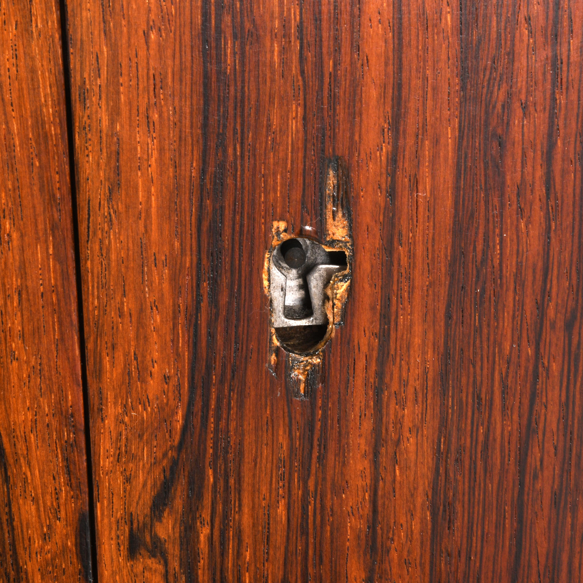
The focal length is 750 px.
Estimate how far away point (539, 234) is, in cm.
15.5
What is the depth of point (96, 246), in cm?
15.5
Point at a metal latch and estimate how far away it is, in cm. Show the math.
Location: (301, 291)
Endpoints: (295, 351), (307, 238)
Size in pixels = sqrt((307 - 295)^2 + (351 - 238)^2) = 114 px
True size: about 2.4 cm
Depth = focal length * true size / size in pixels = 750 * 2.4 / 114 = 15.8 cm
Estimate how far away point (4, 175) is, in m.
0.154
